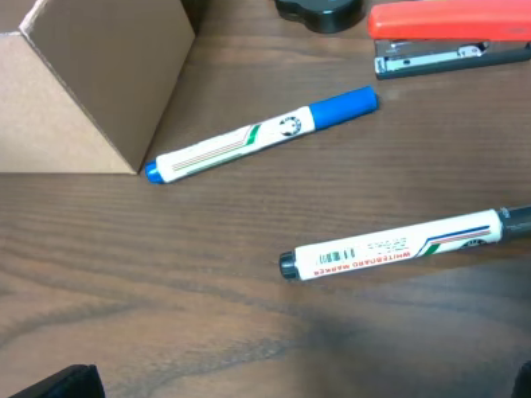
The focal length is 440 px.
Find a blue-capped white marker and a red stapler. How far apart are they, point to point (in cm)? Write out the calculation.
Blue-capped white marker: pixel (328, 112), depth: about 24.8 cm
Red stapler: pixel (436, 35), depth: about 24.2 cm
Gap in the image plane: about 7.3 cm
Depth gap = 24.8 - 24.2 = 0.6 cm
Total distance = sqrt(gap in the image plane^2 + depth gap^2) = sqrt(7.3^2 + 0.6^2) = 7.3 cm
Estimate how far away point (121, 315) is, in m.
0.220
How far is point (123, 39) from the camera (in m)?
0.249
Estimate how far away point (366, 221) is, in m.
0.222
